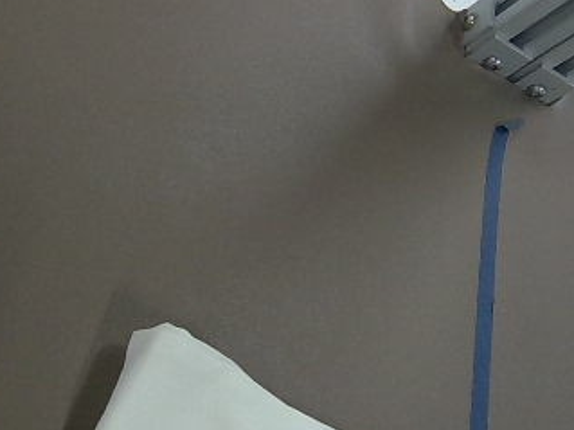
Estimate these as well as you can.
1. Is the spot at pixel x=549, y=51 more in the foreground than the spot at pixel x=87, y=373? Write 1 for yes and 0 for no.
0
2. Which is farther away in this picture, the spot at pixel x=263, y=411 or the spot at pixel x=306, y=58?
the spot at pixel x=306, y=58
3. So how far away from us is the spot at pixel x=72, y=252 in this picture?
29.5 centimeters
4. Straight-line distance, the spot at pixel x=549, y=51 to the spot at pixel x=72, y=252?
27.0 centimeters
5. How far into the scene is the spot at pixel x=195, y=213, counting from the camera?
32.7 centimeters
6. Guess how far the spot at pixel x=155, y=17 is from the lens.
35.0 centimeters
